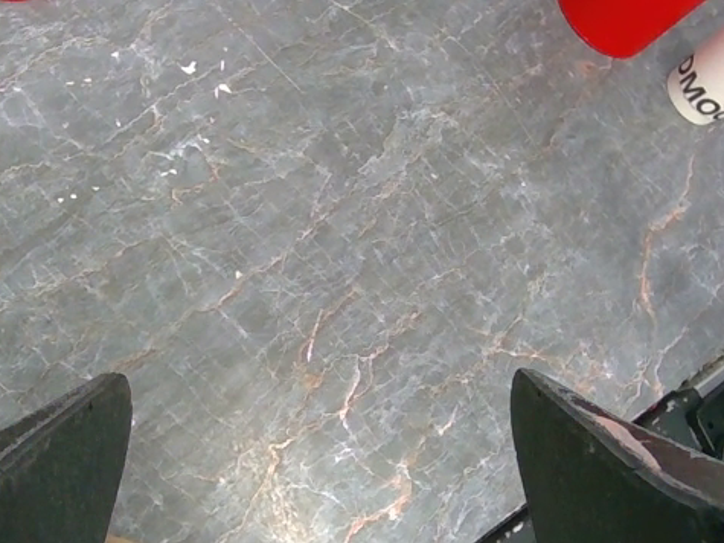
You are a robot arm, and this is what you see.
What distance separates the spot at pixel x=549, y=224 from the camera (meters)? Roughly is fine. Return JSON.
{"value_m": 0.52}

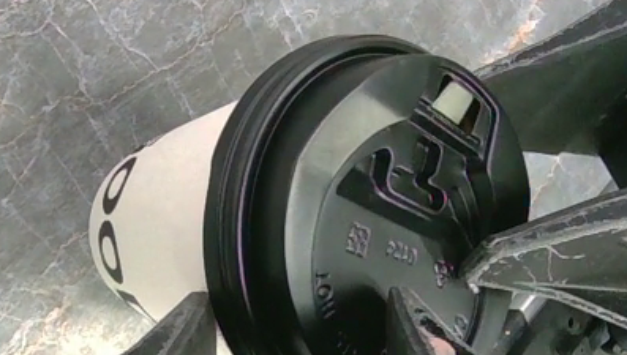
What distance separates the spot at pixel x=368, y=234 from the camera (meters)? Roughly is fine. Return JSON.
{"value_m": 0.14}

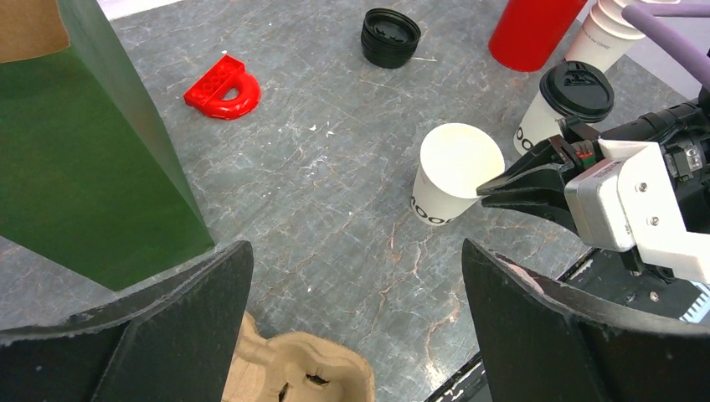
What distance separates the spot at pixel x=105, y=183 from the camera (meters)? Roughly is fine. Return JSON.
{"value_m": 0.25}

